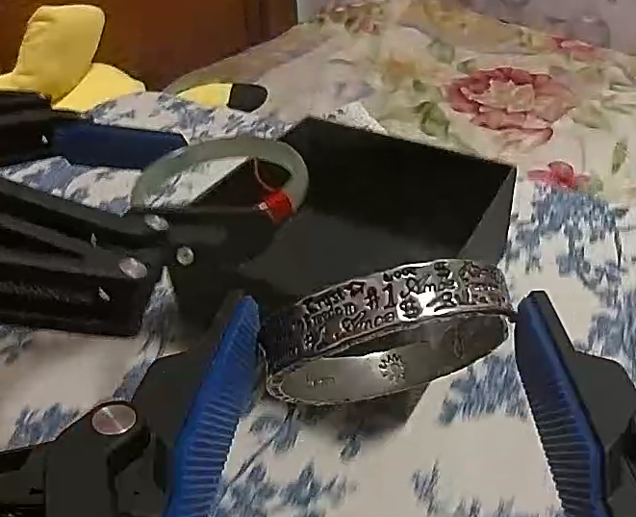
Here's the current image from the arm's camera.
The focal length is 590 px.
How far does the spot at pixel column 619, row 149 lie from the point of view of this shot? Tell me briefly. The spot at pixel column 619, row 149 sits 911 millimeters from the camera.
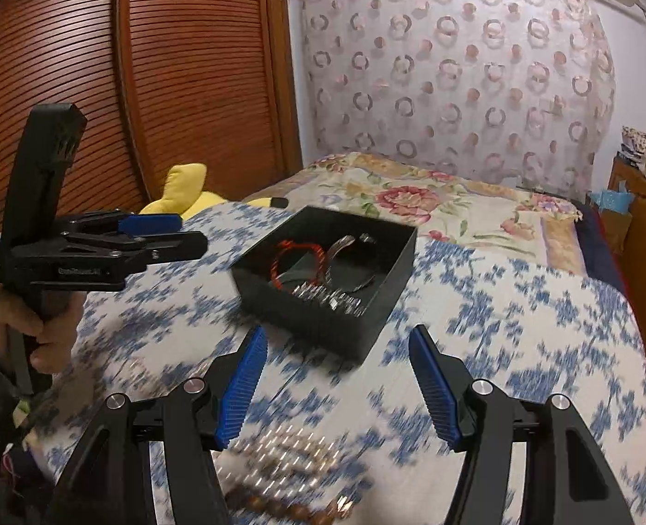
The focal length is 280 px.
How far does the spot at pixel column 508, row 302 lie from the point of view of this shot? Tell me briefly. The spot at pixel column 508, row 302 sits 239 millimeters from the camera.
